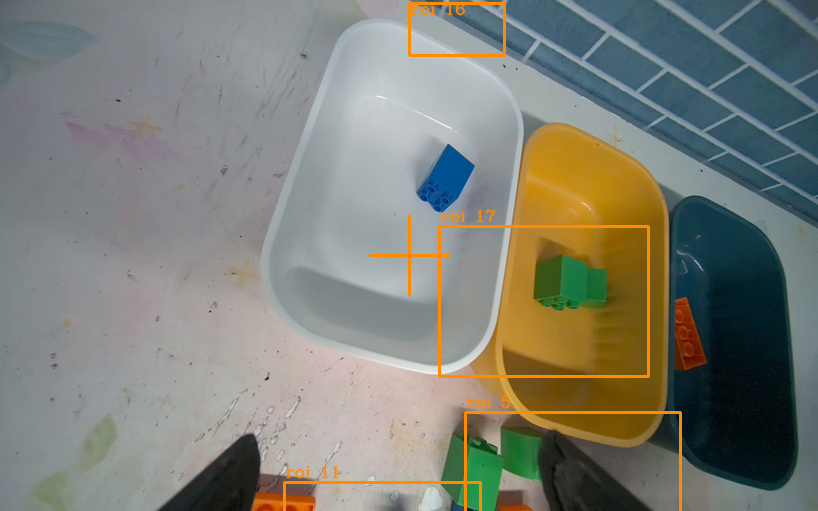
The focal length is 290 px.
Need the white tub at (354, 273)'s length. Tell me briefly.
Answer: Looks like 9.5 in.
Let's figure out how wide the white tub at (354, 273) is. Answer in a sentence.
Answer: That'd be about 6.3 in.
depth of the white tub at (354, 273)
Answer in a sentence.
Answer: It's about 9.7 in away.
